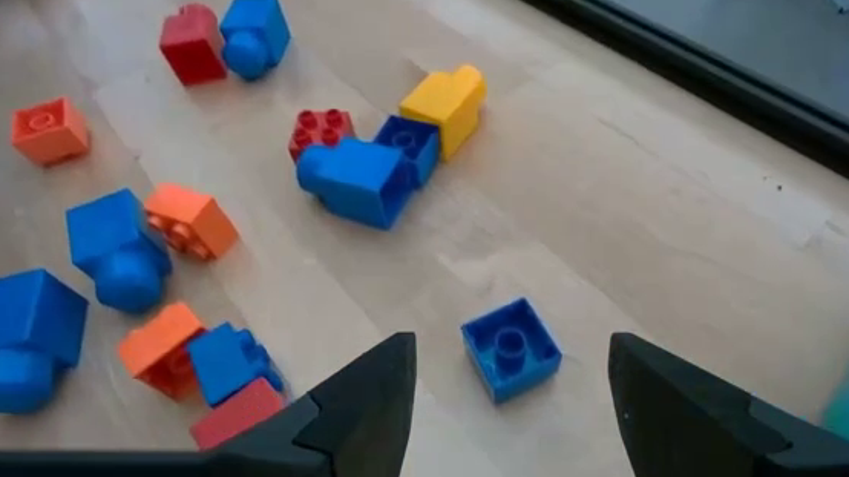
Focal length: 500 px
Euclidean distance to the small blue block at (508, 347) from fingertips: 10.4 centimetres
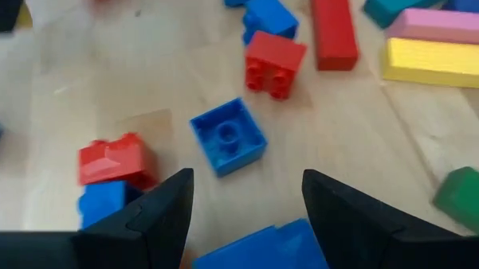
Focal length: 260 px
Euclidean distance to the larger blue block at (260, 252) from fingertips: 2.9 centimetres
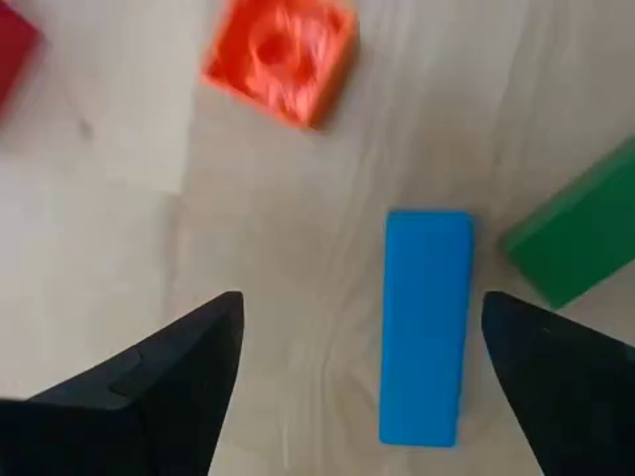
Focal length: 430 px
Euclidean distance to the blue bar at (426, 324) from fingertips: 2.7 centimetres
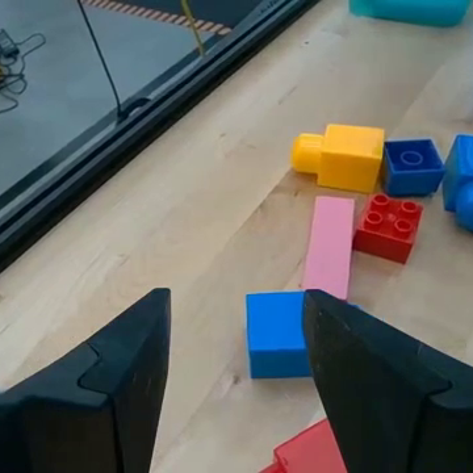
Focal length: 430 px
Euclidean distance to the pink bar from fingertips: 15.1 centimetres
